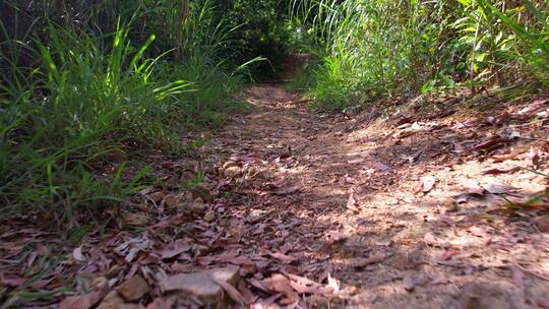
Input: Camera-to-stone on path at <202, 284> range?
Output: ~1.08 m
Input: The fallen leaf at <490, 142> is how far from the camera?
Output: ~1.54 m
